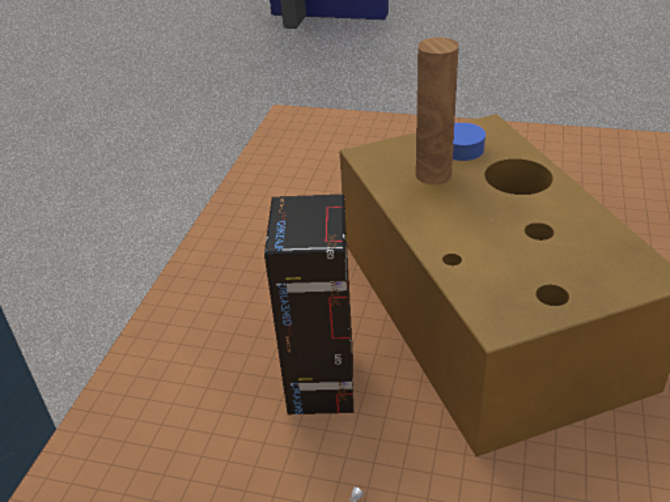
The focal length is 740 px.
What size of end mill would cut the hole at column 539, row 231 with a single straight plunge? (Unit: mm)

12 millimeters

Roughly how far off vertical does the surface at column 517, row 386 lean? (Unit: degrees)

0 deg

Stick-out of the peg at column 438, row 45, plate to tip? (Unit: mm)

63 millimeters

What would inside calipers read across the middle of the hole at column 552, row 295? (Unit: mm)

12 millimeters

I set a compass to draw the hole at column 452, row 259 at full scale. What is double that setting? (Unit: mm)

8 millimeters

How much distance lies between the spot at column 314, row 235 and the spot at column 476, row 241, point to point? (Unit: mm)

77 millimeters

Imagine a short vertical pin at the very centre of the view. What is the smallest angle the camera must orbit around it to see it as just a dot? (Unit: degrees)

52 deg

